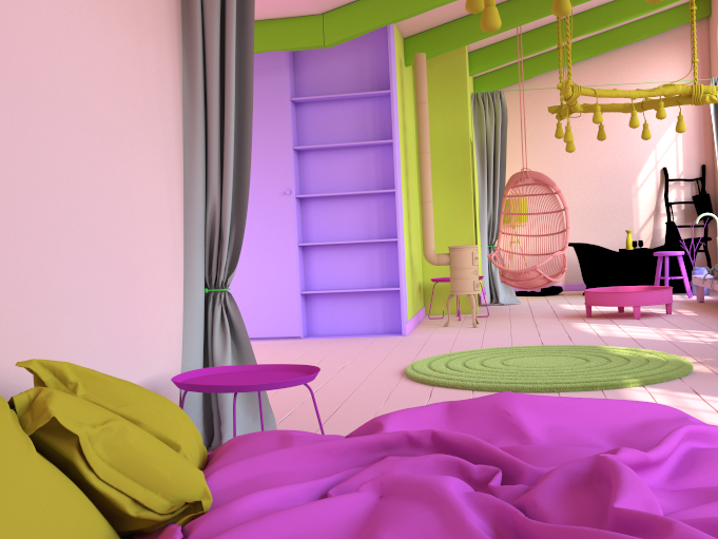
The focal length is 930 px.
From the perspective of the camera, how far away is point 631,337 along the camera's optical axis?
814 centimetres

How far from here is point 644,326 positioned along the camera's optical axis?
8875 mm

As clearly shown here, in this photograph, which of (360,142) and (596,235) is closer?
(360,142)

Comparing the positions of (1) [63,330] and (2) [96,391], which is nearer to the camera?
(2) [96,391]

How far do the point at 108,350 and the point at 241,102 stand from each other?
1.58m

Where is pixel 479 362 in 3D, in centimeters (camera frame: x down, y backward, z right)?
(65, -664, 84)

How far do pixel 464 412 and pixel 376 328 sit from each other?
6519 millimetres

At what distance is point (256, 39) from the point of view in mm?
8251

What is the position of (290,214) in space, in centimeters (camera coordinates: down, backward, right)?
(-53, -907, -67)

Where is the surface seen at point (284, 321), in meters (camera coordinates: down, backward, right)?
(0.51, -9.13, -0.73)

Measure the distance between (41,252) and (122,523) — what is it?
3.83 ft

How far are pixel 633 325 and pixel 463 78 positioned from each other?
11.9ft

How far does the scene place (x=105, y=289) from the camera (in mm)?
3503

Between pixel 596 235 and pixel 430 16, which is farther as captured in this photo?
pixel 596 235

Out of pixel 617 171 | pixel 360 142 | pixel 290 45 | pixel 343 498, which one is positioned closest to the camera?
pixel 343 498

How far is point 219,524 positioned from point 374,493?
0.36 metres

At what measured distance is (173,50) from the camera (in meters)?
4.37

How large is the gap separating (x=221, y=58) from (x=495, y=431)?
2.65 metres

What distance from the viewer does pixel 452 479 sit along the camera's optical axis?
2102 millimetres

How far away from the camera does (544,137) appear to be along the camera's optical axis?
14.0 metres

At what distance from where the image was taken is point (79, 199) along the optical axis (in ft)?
10.9

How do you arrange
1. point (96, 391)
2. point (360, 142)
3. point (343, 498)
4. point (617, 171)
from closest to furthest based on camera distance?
point (343, 498), point (96, 391), point (360, 142), point (617, 171)

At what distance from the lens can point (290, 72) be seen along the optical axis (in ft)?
29.9
